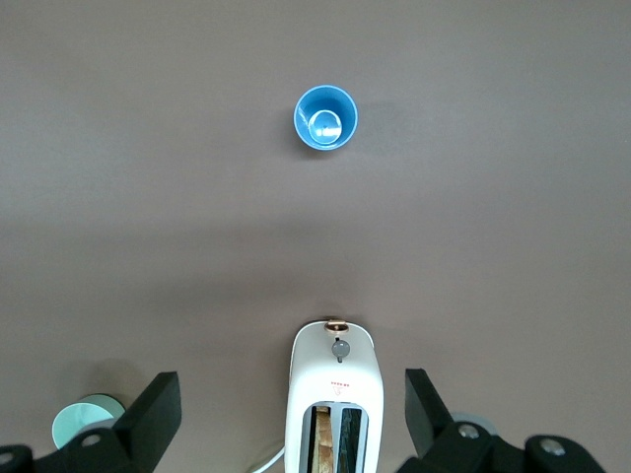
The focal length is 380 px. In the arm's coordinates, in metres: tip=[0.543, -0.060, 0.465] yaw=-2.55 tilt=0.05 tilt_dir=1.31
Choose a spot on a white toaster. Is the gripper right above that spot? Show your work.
White toaster: at (336, 384)
Spot straight below the gripper: (320, 231)
Offset right in the image ≈ 0.023 m
Offset up in the image ≈ -0.183 m
Image right, in the arm's axes = (cos(yaw), sin(yaw)) = (cos(-2.55), sin(-2.55)) = (-0.830, -0.558)
Image up, in the arm's axes = (-sin(yaw), cos(yaw)) = (0.558, -0.830)
Move = offset right × image right + offset up × image up = 0.023 × (-0.830, -0.558) + (-0.183) × (0.558, -0.830) = (-0.121, 0.139) m
New position = tip + move = (0.543, -0.060) + (-0.121, 0.139) = (0.422, 0.079) m
Distance to move = √((-0.121)² + 0.139²) = 0.184 m
Lined up (within 0.02 m)? 0.184 ≥ 0.02, so no
